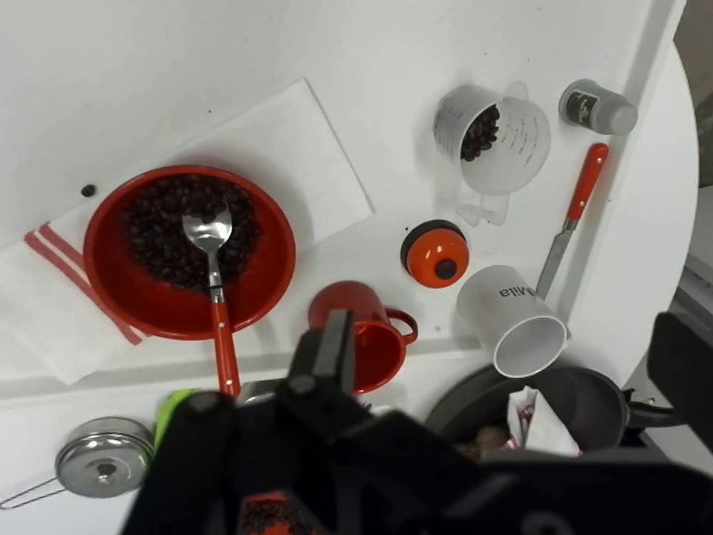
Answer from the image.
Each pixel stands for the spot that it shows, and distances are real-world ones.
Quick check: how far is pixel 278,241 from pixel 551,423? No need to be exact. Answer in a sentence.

The distance from pixel 278,241 to pixel 551,423 is 0.42 m.

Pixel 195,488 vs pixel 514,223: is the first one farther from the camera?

No.

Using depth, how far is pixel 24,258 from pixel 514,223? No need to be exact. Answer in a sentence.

Pixel 24,258 and pixel 514,223 sit about 0.46 m from each other.

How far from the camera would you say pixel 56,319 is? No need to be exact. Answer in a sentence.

Pixel 56,319 sits 0.52 m from the camera.

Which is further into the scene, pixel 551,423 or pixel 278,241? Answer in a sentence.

Between pixel 551,423 and pixel 278,241, the greater distance from the camera belongs to pixel 551,423.

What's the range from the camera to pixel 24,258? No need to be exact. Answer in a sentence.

Seen from the camera, pixel 24,258 lies at a depth of 0.48 m.

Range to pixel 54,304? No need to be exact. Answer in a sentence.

The distance from the camera to pixel 54,304 is 0.51 m.

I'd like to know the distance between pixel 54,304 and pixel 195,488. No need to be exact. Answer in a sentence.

From pixel 54,304 to pixel 195,488 it is 0.49 m.

